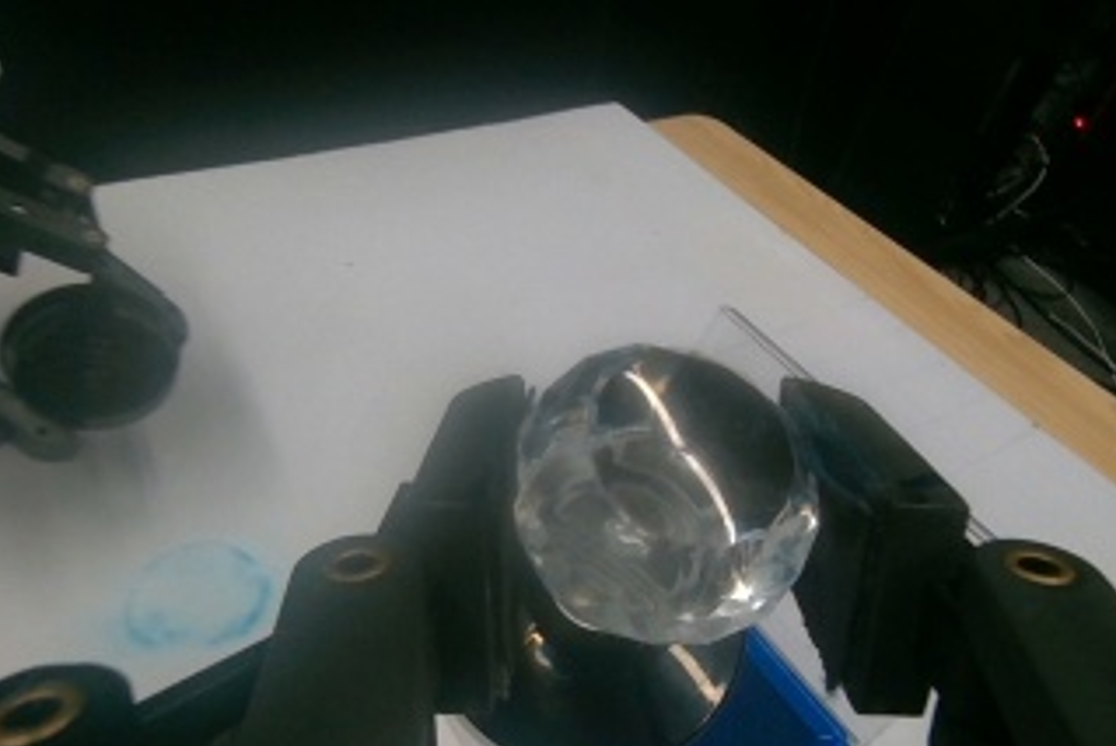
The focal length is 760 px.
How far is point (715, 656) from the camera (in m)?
0.107
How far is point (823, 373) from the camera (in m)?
0.406
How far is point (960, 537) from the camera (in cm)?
7.6
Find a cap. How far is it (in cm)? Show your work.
Pixel: (85, 355)
Endpoints: (45, 416), (121, 311)
Size in pixels = sqrt((121 - 45)^2 + (416 - 311)^2) = 130 px
True size: about 4.4 cm
Depth = focal length * true size / size in pixels = 760 * 4.4 / 130 = 25.7 cm
